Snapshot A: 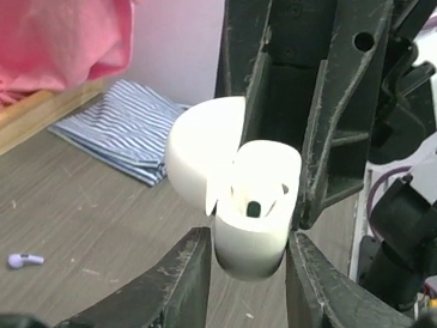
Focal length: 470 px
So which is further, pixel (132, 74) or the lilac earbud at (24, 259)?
Pixel (132, 74) is the more distant one.
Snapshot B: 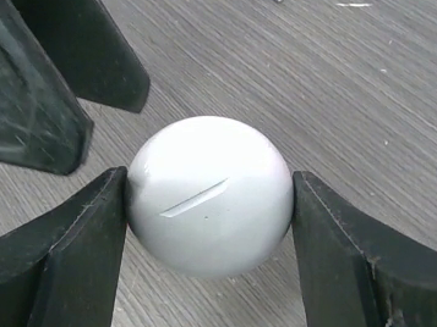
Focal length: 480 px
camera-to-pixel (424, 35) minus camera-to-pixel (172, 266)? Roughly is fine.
It's 18 cm farther away.
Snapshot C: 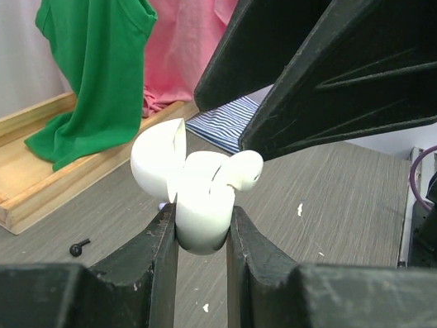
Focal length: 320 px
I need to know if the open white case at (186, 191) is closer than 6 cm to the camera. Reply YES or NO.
NO
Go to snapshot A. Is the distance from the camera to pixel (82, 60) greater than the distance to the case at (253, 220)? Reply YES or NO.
YES
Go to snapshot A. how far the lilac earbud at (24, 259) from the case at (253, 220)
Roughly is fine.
~41 cm
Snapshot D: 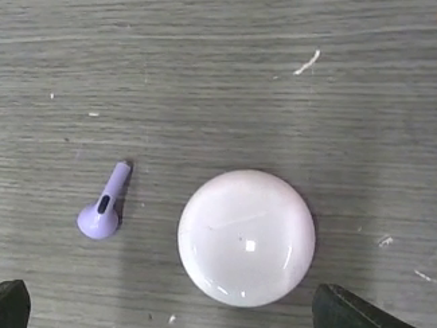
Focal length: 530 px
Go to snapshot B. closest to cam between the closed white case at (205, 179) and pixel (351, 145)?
That's the closed white case at (205, 179).
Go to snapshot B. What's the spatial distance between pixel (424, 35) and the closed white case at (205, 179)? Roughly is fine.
Roughly 26 cm in a straight line.
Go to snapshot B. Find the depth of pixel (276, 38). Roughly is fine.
It's roughly 34 cm from the lens.
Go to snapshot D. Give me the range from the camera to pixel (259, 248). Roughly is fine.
Around 18 cm.
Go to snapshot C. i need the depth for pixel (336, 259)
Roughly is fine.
Depth: 45 cm.
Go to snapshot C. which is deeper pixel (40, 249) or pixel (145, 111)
Pixel (145, 111) is further away.
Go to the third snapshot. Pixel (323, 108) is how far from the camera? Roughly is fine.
12 cm or so.
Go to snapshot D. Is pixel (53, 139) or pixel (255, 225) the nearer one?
Should be pixel (255, 225).
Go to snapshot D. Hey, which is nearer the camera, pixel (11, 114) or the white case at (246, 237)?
Closer: the white case at (246, 237)
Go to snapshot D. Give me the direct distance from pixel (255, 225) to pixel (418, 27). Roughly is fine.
9 cm
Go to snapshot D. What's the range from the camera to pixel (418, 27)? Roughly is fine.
Looks like 20 cm.
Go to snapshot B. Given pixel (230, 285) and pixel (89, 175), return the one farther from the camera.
Looks like pixel (89, 175).
